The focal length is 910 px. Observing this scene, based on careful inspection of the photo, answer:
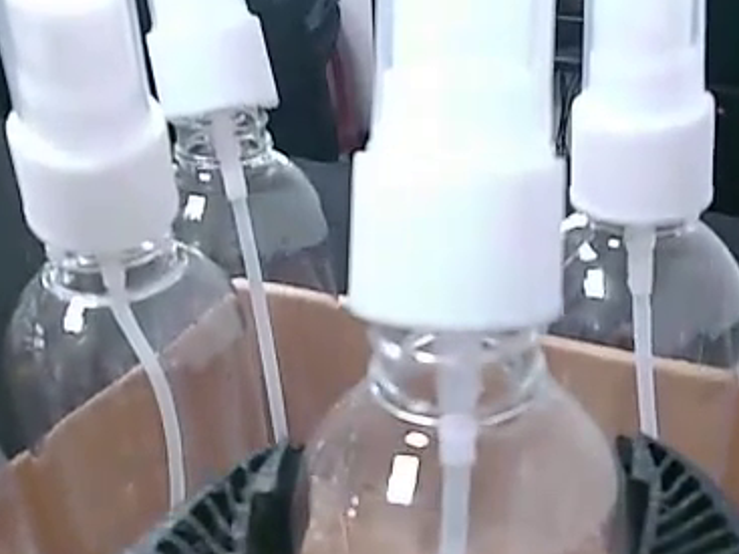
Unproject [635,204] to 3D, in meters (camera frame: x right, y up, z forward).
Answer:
(0.045, 0.012, 0.151)

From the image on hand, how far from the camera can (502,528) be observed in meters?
0.108

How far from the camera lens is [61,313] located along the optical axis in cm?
16.5

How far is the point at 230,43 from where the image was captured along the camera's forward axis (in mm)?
198

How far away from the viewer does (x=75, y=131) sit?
0.149 m

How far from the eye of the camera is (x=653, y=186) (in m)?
0.149

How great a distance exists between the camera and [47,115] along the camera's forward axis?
5.81 inches

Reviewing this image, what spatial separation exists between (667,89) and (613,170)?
0.051 ft

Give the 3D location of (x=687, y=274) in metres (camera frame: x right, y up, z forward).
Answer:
(0.059, 0.000, 0.163)

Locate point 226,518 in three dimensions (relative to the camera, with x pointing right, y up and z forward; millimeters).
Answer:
(-17, -29, 110)

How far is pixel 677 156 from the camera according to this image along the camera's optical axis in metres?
0.147

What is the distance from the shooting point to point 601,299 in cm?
16.4

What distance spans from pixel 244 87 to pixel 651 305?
3.89 inches

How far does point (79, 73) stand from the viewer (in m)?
0.145

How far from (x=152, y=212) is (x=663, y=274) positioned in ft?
0.299
